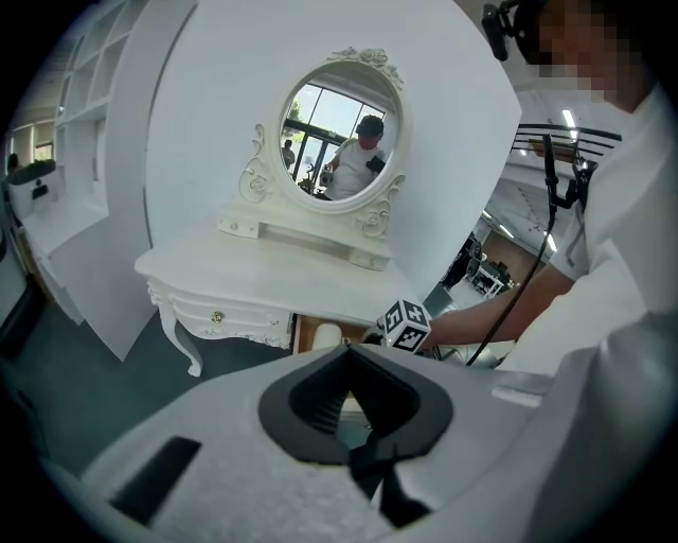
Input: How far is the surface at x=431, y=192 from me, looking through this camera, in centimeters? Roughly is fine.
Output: It's roughly 68 cm from the lens.
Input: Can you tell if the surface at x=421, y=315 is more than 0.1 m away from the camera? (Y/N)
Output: Y
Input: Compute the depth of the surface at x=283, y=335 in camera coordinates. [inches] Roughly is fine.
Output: Close to 19 in.
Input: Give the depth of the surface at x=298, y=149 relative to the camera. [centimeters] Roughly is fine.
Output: 55 cm, roughly.
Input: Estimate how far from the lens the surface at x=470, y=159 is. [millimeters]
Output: Roughly 589 mm.
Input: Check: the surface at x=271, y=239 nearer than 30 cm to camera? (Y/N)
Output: N
